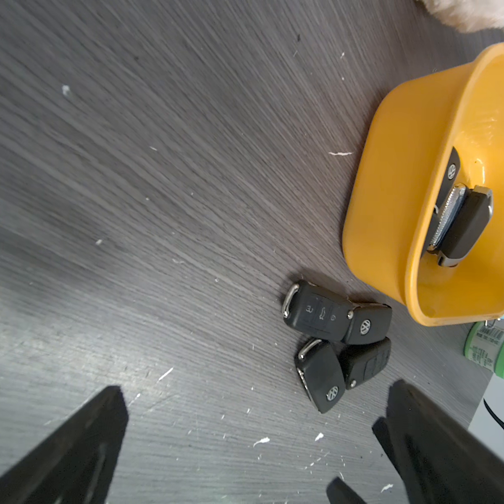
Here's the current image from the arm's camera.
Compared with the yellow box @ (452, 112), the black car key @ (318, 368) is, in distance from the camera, farther.
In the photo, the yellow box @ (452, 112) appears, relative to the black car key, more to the right.
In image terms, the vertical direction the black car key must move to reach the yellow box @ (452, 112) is up.
